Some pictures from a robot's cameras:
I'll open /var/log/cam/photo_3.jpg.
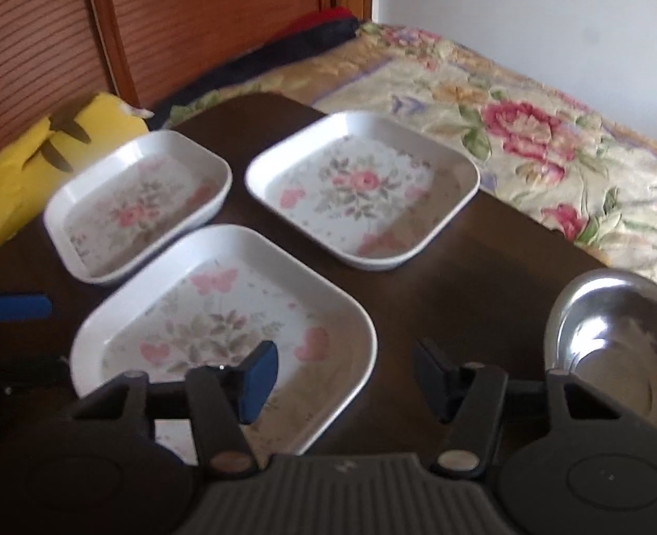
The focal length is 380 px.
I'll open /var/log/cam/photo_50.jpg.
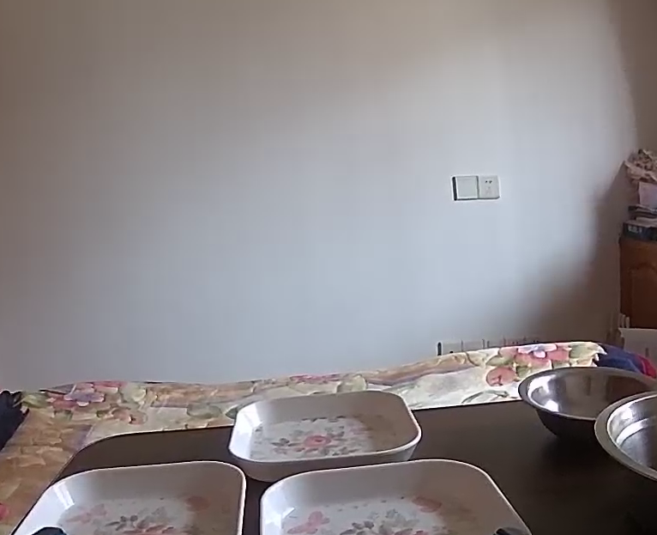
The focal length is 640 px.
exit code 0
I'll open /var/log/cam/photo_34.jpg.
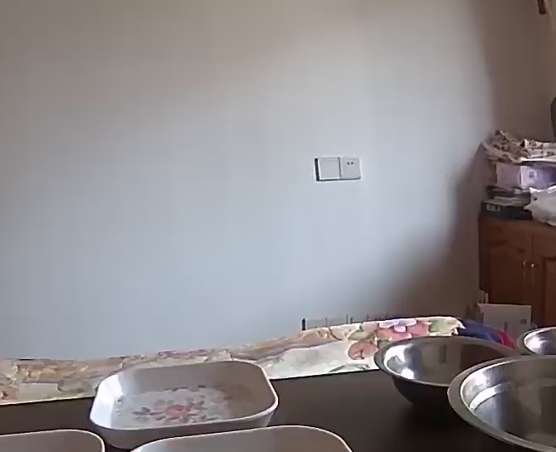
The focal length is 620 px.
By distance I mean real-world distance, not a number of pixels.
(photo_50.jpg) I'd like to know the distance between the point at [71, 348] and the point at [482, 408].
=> 2076 mm
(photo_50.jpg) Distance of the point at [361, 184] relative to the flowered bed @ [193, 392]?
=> 1097 mm
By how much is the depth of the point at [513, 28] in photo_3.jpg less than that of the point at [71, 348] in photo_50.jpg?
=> 808 mm
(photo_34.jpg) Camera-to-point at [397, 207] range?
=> 2464 mm
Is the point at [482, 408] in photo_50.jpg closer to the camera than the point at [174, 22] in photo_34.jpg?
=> yes
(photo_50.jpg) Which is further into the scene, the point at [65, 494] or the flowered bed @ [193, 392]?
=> the flowered bed @ [193, 392]
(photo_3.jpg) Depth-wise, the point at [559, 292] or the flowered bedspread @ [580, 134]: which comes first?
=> the point at [559, 292]
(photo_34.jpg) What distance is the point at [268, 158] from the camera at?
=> 2355 mm
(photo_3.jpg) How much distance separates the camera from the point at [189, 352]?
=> 218 mm
